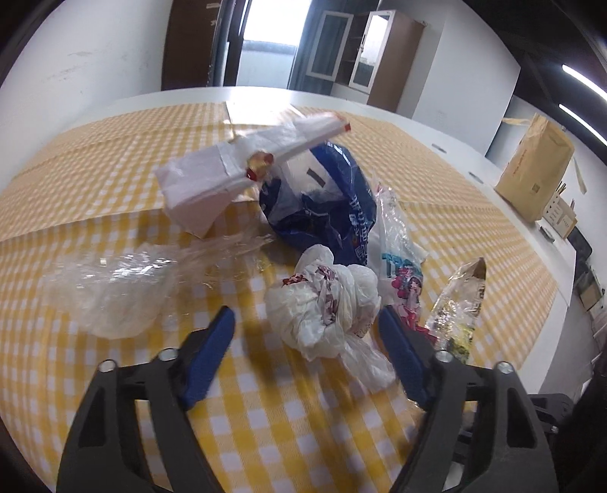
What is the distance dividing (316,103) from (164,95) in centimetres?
53.5

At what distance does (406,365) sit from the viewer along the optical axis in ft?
0.248

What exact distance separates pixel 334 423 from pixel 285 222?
0.454ft

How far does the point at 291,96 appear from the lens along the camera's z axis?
69.3 cm

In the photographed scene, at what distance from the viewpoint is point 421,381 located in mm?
63

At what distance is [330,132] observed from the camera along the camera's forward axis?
0.104 m

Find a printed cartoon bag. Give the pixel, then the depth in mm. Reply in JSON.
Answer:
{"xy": [402, 273], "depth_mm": 151}

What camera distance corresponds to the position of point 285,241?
184mm

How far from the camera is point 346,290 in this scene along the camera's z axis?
112mm

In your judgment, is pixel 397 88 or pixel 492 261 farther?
pixel 397 88

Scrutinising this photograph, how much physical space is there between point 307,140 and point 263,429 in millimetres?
148

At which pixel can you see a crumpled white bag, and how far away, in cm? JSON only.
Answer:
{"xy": [323, 300], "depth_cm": 11.0}

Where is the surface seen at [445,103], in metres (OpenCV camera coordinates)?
(1.439, -1.538, 1.735)

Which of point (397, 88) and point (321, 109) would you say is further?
point (397, 88)

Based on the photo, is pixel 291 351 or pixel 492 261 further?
pixel 492 261

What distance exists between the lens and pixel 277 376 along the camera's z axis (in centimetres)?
11.8

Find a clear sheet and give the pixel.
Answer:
[114, 281]

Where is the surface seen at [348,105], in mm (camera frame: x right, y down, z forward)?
(169, -579, 788)

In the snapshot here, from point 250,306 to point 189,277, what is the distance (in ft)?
0.161

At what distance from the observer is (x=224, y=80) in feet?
7.341

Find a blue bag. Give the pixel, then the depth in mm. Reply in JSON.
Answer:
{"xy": [326, 197], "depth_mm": 168}
